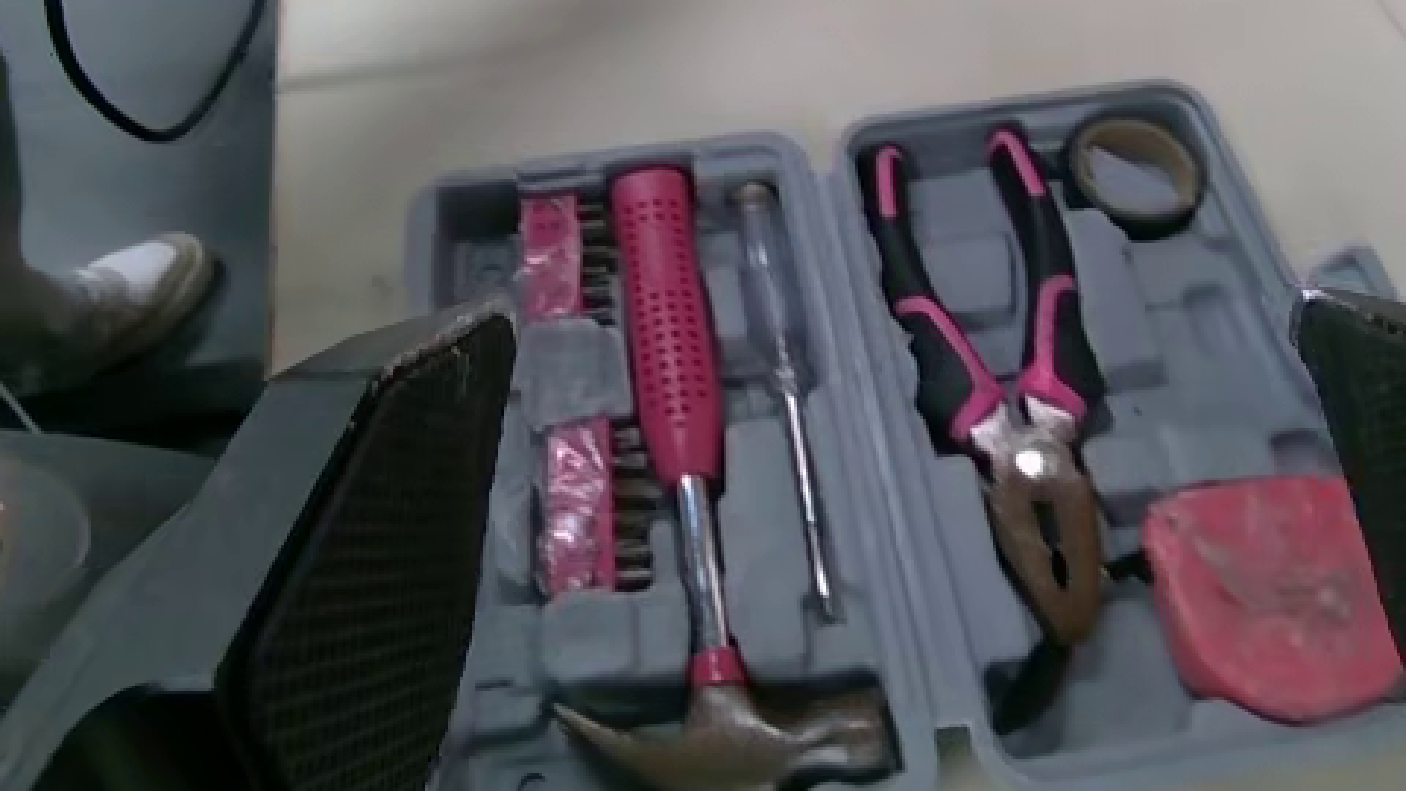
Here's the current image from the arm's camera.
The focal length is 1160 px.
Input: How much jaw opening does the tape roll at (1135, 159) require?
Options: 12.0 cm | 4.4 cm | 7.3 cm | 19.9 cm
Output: 4.4 cm
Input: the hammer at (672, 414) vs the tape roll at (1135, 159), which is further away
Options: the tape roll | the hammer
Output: the tape roll
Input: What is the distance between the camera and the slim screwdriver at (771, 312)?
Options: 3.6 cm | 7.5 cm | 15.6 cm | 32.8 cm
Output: 32.8 cm
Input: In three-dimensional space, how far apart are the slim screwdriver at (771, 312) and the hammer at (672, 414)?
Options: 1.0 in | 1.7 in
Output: 1.7 in
